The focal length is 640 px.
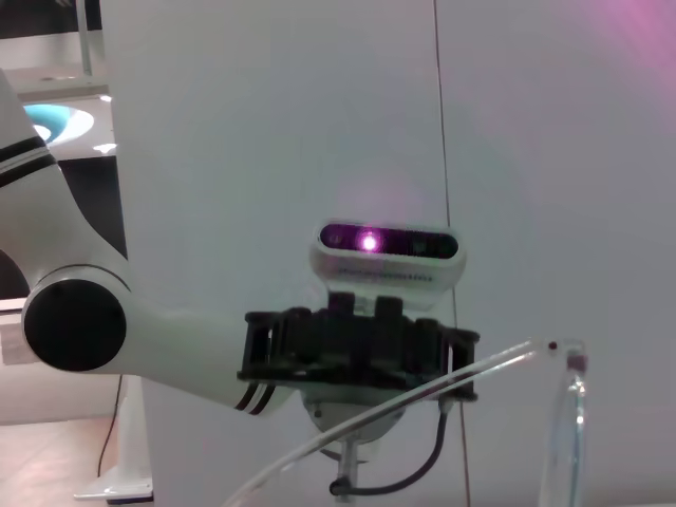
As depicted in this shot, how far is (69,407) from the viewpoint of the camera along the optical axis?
10.530 ft

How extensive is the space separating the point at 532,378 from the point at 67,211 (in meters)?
0.57

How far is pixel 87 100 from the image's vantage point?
2.07 m

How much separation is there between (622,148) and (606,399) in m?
0.30

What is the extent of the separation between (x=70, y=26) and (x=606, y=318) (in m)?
2.08

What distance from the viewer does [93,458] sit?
2.69 meters

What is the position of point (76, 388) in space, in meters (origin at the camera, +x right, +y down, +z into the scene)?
(-1.353, 0.668, 3.252)

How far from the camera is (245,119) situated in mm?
787

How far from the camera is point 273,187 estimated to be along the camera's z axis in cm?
79.0

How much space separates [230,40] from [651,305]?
23.60 inches

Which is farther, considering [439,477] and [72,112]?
[72,112]

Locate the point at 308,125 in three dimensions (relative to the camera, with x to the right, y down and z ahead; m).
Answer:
(-0.044, -0.160, 0.784)

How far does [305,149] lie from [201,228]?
16.3cm

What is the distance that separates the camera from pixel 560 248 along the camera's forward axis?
778 mm

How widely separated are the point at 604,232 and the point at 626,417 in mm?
226

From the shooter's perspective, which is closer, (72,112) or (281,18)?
(281,18)

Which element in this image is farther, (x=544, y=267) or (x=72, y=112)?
(x=72, y=112)

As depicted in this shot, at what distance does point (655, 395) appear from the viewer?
2.558 ft

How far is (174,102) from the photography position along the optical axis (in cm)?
78.8

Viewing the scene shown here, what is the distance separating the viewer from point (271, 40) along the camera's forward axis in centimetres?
77.8

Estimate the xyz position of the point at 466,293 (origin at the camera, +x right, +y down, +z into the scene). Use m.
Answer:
(0.149, 0.046, 0.786)
